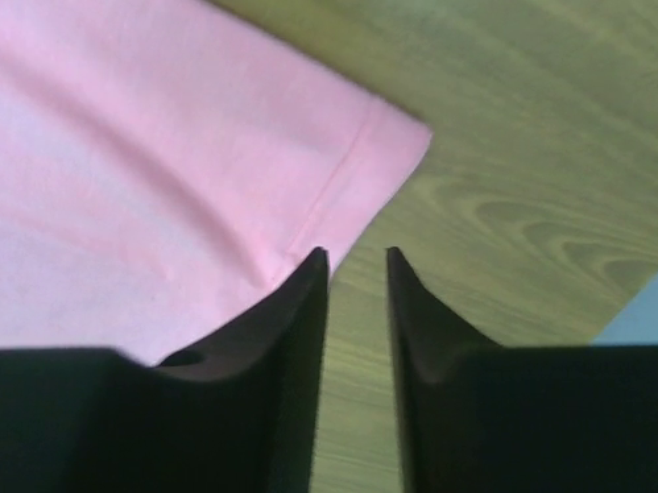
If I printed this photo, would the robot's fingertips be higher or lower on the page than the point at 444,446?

higher

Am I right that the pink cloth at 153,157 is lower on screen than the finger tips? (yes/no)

no

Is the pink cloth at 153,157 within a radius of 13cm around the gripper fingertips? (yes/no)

yes

